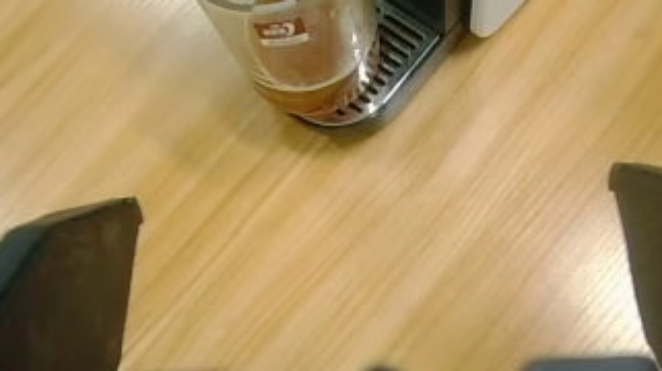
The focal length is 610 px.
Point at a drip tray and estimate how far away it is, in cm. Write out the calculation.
Location: (409, 46)
Edges: (342, 129), (415, 19)
Span in the image = √((415 - 342)² + (129 - 19)²) = 132 px
True span ≈ 6.5 cm
Depth = focal length × true span / span in the image = 610 × 6.5 / 132 = 30.0 cm
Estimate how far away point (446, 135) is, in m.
0.306
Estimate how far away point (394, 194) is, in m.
0.300
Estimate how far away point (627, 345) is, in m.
0.270
